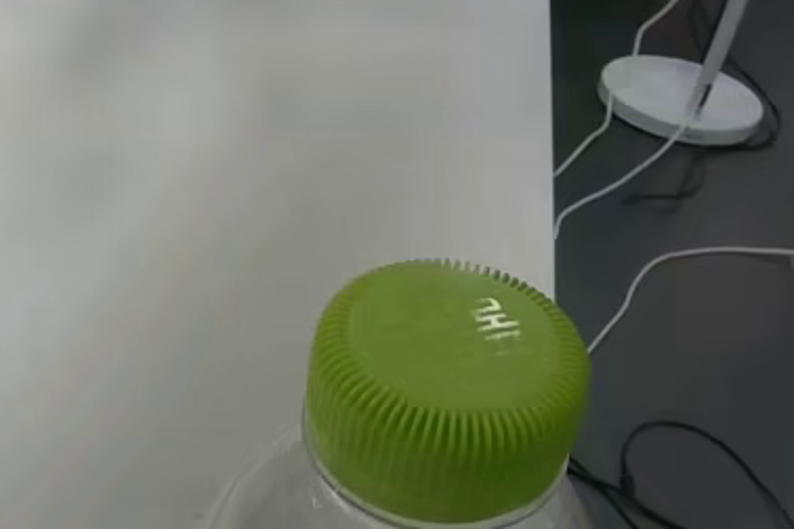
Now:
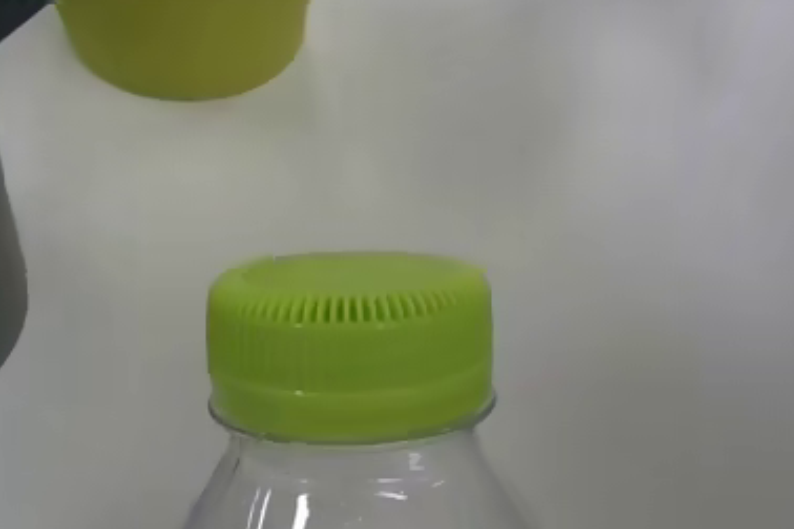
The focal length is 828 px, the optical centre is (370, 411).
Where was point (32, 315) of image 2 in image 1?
out of view
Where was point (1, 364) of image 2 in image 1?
out of view
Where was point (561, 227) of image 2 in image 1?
[97, 286]
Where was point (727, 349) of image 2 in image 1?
hidden
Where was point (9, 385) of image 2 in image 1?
out of view
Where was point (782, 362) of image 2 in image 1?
hidden
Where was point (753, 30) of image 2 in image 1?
[328, 71]
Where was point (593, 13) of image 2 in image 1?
[146, 81]
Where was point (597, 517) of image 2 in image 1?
out of view
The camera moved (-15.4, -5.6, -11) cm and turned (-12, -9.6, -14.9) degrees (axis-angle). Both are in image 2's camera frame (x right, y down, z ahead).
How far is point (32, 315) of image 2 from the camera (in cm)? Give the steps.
In image 1: out of view, so can't triangulate
Estimated depth: about 42.8 cm
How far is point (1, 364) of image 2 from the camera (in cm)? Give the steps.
In image 1: out of view, so can't triangulate
Estimated depth: about 41.0 cm
